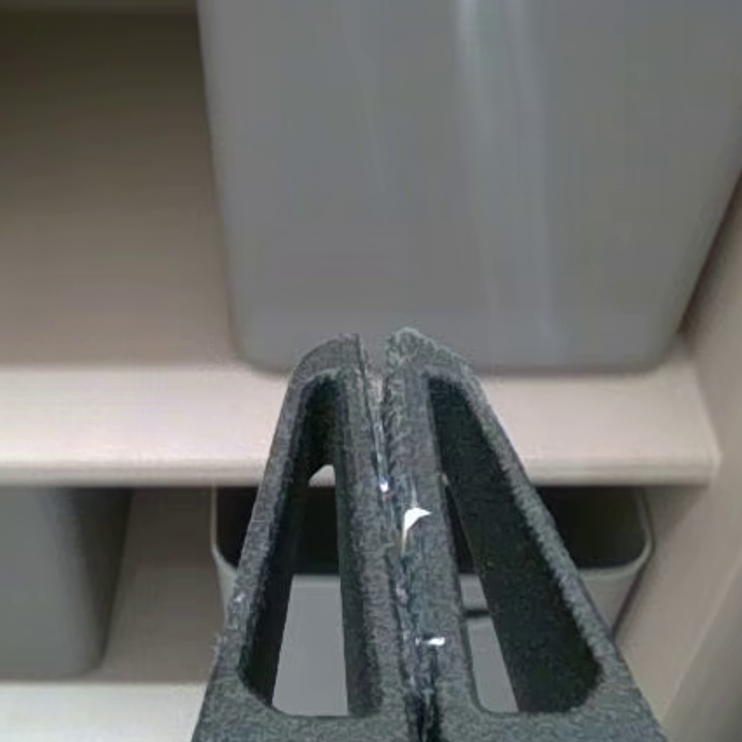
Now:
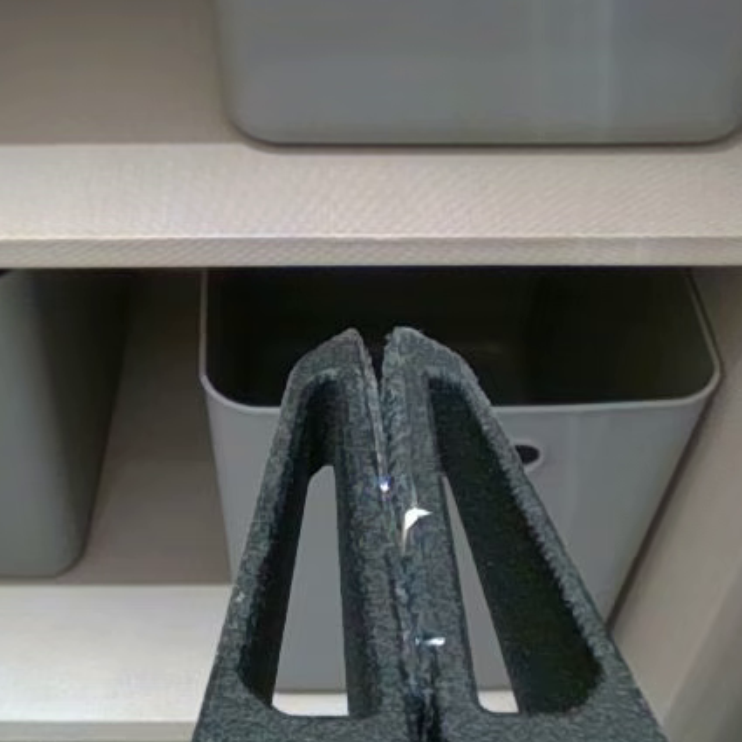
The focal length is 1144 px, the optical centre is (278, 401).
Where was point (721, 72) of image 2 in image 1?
[647, 308]
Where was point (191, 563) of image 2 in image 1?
[198, 662]
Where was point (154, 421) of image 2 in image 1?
[164, 526]
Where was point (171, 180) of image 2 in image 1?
[189, 404]
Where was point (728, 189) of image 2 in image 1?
[649, 415]
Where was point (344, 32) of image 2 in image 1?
[332, 297]
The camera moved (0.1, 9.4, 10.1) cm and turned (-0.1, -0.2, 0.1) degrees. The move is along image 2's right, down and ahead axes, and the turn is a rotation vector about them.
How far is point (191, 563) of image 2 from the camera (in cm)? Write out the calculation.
Same point in image 1: (198, 662)
Lens distortion: small
Corrected for the turn = (198, 662) rotated by (0.1, 0.2, -0.1) degrees = (202, 660)
Shift in y = 660 − 563 = 97 px
Pixels from centre = 660 − 401 = 259 px
Depth = (focal length × move down − pixels from centre × move ahead) ÷ shift = (1144 × 9.4 − 259 × 10.1) ÷ 97 = (10753.6 − 2615.9) ÷ 97 = 8137.7 ÷ 97 = 83.9 cm
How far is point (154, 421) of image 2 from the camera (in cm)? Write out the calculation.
Same point in image 1: (164, 526)
Lens distortion: small
Corrected for the turn = (164, 526) rotated by (0.1, 0.2, -0.1) degrees = (168, 524)
Shift in y = 524 − 421 = 103 px
Pixels from centre = 524 − 401 = 123 px
Depth = (focal length × move down − pixels from centre × move ahead) ÷ shift = (1144 × 9.4 − 123 × 10.1) ÷ 103 = (10753.6 − 1242.3) ÷ 103 = 9511.3 ÷ 103 = 92.3 cm
